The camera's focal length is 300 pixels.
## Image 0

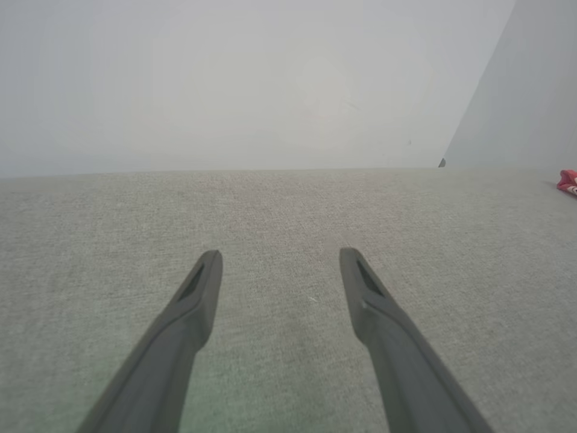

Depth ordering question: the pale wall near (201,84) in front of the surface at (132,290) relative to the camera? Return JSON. {"result": false}
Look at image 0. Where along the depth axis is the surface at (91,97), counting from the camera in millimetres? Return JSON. {"result_mm": 384}
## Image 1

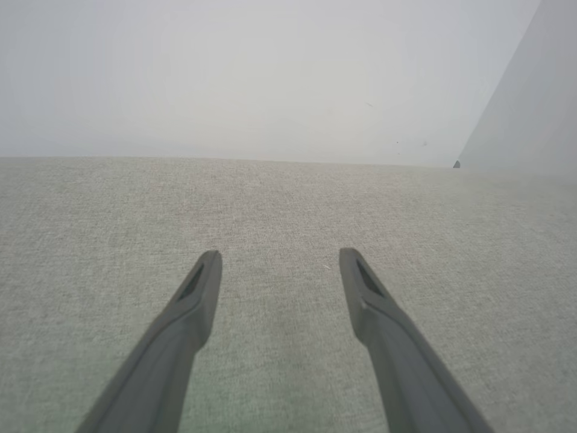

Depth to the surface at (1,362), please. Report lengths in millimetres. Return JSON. {"result_mm": 130}
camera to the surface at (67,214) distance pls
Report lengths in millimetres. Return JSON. {"result_mm": 213}
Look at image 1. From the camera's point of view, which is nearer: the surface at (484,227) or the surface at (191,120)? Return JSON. {"result": "surface at (484,227)"}
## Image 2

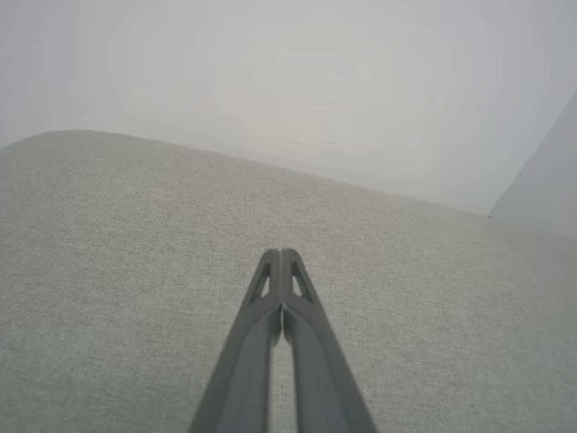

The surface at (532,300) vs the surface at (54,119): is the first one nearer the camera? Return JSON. {"result": true}
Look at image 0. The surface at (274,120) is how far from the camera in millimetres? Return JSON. {"result_mm": 486}
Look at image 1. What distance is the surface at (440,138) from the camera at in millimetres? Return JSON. {"result_mm": 614}
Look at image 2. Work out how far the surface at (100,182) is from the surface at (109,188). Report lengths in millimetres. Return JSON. {"result_mm": 20}
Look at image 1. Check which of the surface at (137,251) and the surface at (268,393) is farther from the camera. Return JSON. {"result": "surface at (137,251)"}
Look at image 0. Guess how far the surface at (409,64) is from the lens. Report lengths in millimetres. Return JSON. {"result_mm": 490}
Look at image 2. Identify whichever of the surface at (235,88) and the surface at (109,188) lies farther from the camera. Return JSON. {"result": "surface at (235,88)"}
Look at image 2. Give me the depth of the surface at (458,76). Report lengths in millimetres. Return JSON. {"result_mm": 567}
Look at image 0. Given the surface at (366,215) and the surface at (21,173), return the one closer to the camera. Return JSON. {"result": "surface at (366,215)"}
